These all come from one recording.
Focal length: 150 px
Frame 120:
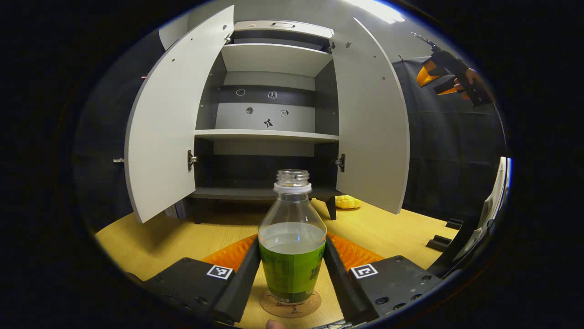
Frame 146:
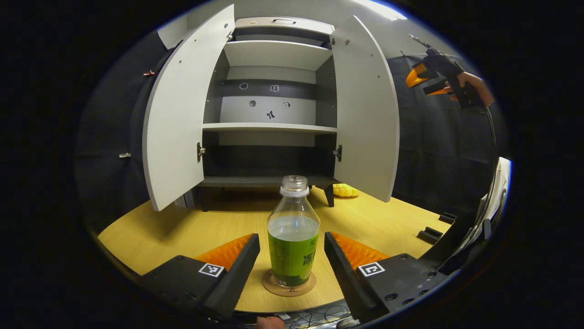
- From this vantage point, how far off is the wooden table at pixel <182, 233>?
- 29.0 cm, roughly.
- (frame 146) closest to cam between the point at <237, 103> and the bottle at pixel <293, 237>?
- the bottle at pixel <293, 237>
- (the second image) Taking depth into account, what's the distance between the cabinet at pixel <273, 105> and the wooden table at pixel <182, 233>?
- roughly 73.3 cm
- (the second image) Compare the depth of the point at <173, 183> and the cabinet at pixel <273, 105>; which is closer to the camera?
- The point at <173, 183>.
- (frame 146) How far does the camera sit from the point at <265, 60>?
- Roughly 56.8 cm from the viewpoint.
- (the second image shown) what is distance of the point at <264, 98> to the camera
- Its depth is about 67.2 cm.
